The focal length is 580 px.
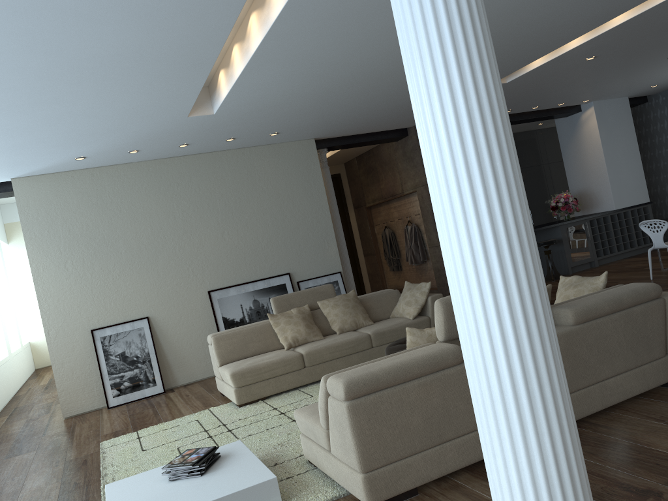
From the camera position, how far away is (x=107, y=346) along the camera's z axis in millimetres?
7232

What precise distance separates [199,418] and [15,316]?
859cm

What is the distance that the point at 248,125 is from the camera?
22.7 feet

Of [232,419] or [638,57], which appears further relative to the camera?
[638,57]

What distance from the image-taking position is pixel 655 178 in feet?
39.0

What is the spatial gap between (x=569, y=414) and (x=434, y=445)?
2.20 metres

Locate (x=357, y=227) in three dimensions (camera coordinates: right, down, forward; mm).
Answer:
(478, -478, 11950)

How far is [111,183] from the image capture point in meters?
7.44

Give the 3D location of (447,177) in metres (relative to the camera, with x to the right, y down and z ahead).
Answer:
(0.20, -0.13, 1.03)

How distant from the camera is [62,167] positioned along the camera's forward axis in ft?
23.1

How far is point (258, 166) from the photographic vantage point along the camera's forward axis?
820cm

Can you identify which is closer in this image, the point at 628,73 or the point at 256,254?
the point at 256,254

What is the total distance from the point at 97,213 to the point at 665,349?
21.0 ft

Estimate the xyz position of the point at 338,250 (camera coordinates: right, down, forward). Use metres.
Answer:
(0.06, 0.00, 8.58)

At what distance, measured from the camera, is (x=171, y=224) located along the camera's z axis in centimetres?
769

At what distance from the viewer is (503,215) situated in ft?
3.29

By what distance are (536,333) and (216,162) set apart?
7.38m

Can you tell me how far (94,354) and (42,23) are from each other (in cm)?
485

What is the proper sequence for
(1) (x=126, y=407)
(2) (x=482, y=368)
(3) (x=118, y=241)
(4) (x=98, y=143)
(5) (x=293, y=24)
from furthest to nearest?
1. (3) (x=118, y=241)
2. (1) (x=126, y=407)
3. (4) (x=98, y=143)
4. (5) (x=293, y=24)
5. (2) (x=482, y=368)

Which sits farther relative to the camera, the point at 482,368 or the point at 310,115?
the point at 310,115

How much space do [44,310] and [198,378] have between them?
6.81ft

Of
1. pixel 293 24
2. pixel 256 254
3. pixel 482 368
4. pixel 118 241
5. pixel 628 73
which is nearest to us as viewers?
pixel 482 368

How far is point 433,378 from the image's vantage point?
10.2 feet
